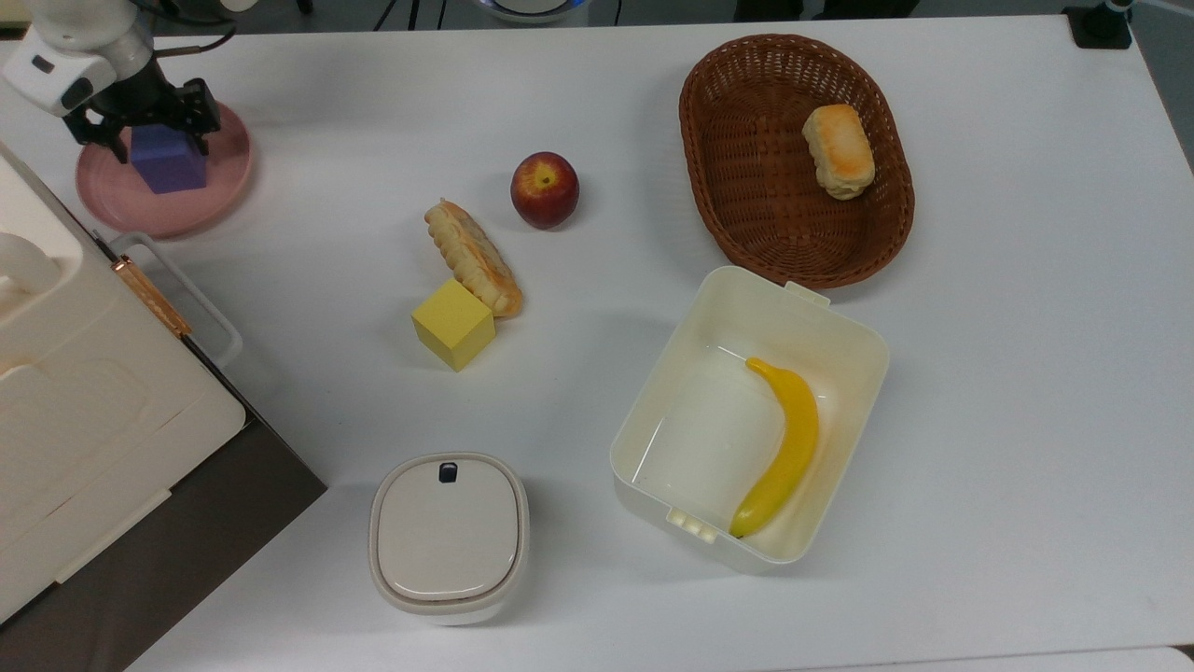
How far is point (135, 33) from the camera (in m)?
0.760
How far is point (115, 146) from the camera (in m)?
0.908
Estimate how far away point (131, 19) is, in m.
0.753
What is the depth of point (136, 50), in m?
0.771
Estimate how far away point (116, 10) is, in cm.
72.9
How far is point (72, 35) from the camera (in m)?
0.721
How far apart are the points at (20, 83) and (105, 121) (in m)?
0.145
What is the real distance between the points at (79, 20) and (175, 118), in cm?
19.2
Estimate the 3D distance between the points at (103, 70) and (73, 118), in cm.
13.1
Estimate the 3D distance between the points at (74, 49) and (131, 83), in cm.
6.7
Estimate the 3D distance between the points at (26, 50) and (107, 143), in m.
0.162
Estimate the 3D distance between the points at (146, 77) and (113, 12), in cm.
8.9
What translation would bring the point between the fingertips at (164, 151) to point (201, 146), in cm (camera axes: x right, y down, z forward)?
4.8, -0.4, -1.1
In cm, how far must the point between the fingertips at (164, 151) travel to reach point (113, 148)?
5.4
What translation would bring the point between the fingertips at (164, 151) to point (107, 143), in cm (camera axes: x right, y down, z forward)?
-3.3, 0.3, -5.4
